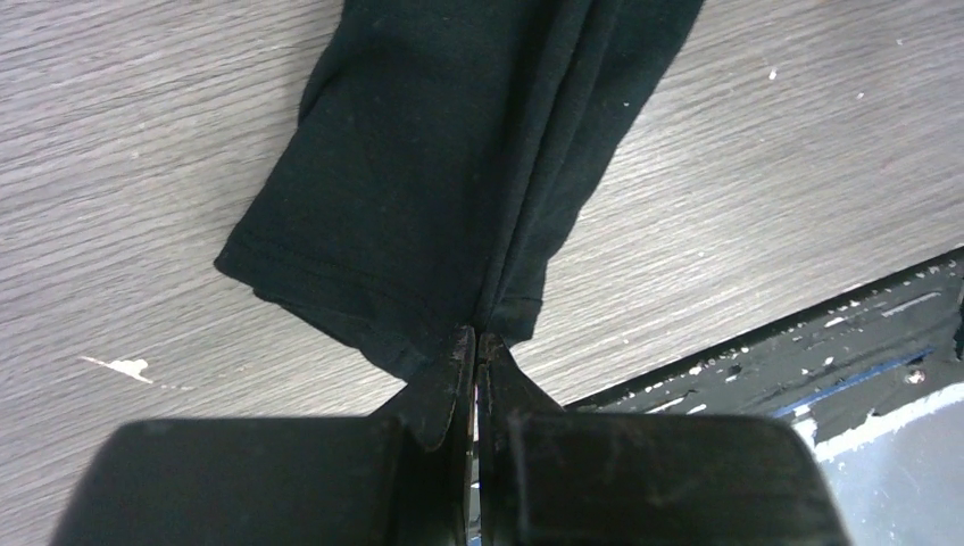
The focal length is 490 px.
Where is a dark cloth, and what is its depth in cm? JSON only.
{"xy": [473, 99], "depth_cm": 16.8}
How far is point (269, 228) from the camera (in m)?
0.167
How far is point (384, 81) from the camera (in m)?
0.159
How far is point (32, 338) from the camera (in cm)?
16.4
